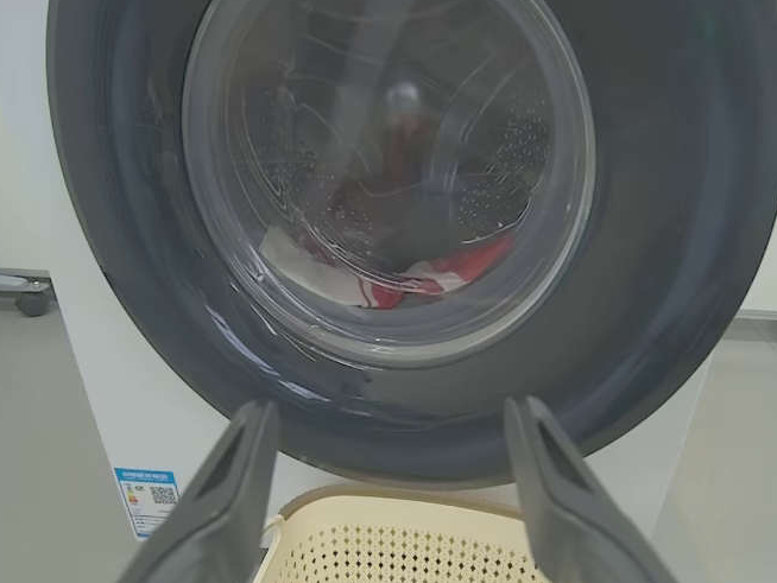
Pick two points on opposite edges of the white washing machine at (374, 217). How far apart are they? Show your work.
Actual size ≈ 51.9 cm
Edges: (49, 217), (772, 217)
Size in pixels = 772 − 49 = 723 px
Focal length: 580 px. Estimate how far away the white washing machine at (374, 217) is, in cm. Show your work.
Depth = focal length × actual size ÷ size in pixels = 580 × 51.9 ÷ 723 = 41.6 cm
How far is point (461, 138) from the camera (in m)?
0.453
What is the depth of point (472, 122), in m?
0.445
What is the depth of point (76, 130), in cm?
41.1
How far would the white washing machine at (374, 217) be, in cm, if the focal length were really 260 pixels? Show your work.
Depth = focal length × actual size ÷ size in pixels = 260 × 51.9 ÷ 723 = 18.7 cm
